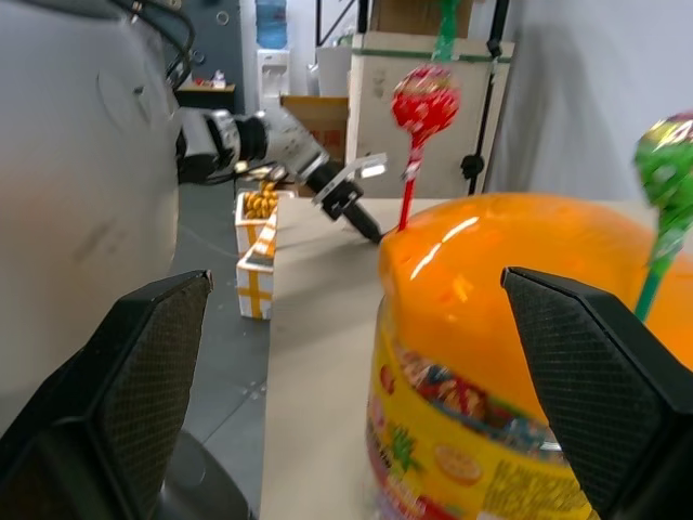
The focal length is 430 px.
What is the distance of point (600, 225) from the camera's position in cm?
16.9

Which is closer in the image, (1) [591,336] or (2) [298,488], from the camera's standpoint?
(1) [591,336]

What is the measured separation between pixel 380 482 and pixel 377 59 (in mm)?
1112

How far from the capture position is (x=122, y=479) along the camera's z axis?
0.061 metres

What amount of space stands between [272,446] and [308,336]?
12.8 cm

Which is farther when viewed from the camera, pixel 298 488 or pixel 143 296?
pixel 298 488

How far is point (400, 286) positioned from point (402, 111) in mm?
71

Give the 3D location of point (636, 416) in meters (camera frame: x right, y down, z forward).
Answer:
(0.043, 0.023, 0.060)

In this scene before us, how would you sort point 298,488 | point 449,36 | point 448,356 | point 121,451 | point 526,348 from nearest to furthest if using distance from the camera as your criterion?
1. point 121,451
2. point 526,348
3. point 448,356
4. point 298,488
5. point 449,36

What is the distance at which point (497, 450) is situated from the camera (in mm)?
152

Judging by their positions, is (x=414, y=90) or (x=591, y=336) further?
(x=414, y=90)

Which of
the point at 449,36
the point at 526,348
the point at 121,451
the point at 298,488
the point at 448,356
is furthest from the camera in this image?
the point at 449,36

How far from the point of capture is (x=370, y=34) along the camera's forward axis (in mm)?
1094

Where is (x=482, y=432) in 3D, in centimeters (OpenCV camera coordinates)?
(5.1, 6.3, 15.2)

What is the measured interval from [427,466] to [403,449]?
0.53 inches

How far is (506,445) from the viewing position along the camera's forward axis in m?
0.149

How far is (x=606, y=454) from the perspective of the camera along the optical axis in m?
0.066

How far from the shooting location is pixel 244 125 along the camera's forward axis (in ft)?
1.536

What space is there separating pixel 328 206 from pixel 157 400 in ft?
1.620

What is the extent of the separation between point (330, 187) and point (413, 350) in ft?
1.310

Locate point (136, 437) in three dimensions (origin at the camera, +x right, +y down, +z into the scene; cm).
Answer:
(-3.1, 2.7, 6.4)

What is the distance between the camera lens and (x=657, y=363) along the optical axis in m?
0.061

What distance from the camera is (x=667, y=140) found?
0.333 ft
